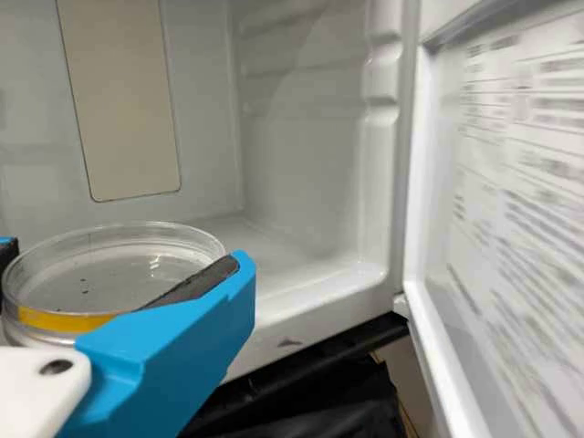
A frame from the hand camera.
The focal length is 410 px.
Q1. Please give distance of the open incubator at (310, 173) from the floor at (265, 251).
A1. Approximately 9.1cm

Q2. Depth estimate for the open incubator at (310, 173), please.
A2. Approximately 40.3cm

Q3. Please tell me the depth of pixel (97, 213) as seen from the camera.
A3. Approximately 44.9cm

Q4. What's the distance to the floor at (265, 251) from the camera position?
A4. Approximately 41.6cm

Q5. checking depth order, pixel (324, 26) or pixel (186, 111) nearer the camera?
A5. Pixel (324, 26)

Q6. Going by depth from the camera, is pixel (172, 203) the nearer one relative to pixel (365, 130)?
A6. Nope

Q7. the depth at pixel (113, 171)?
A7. Approximately 44.4cm

